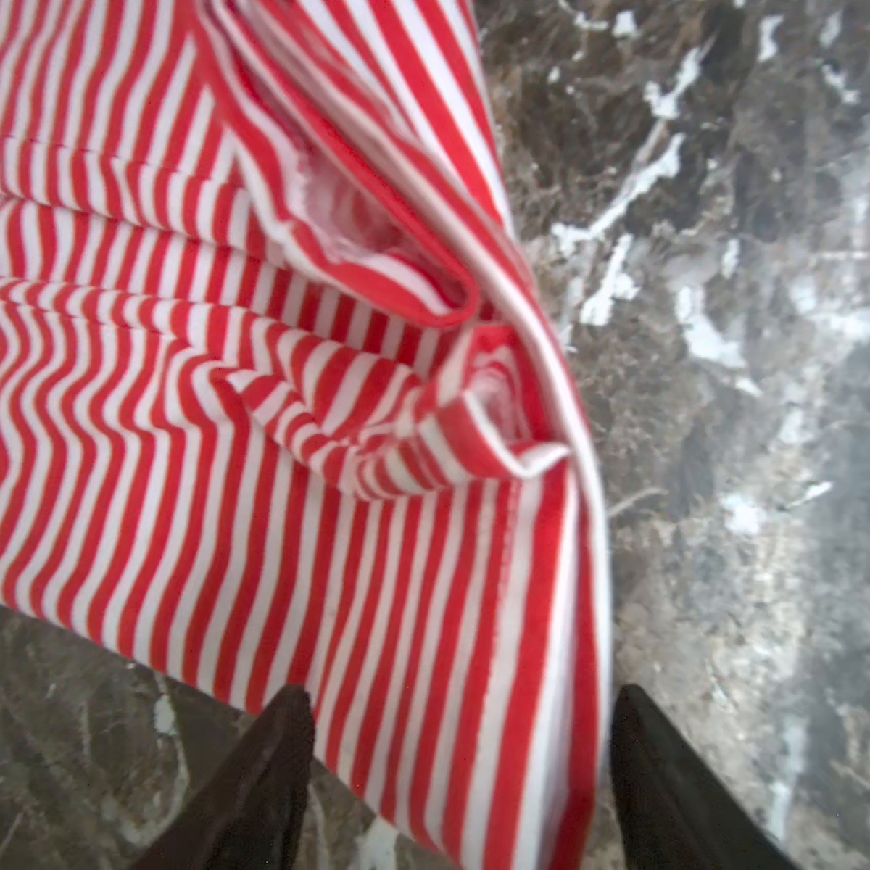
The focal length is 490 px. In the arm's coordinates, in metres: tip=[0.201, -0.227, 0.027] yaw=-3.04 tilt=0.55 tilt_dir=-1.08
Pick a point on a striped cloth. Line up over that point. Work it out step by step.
Striped cloth: at (170, 370)
Where the gripper would land: (475, 675)
Error right in the picture ≈ -0.075 m
Error up in the picture ≈ 0.069 m
Picture right, in the arm's axes = (cos(yaw), sin(yaw)) = (cos(-3.04), sin(-3.04)) = (-0.995, -0.101)
Picture up, in the arm's axes = (-sin(yaw), cos(yaw)) = (0.101, -0.995)
Move = error right · picture right + error up · picture up = -0.075 · (-0.995, -0.101) + 0.069 · (0.101, -0.995) = (0.082, -0.061) m
New position = tip + move = (0.201, -0.227) + (0.082, -0.061) = (0.283, -0.288) m
Distance to move = √(0.082² + (-0.061)²) = 0.102 m
Lined up before moving (within 0.02 m)? 0.102 ≥ 0.02, so no
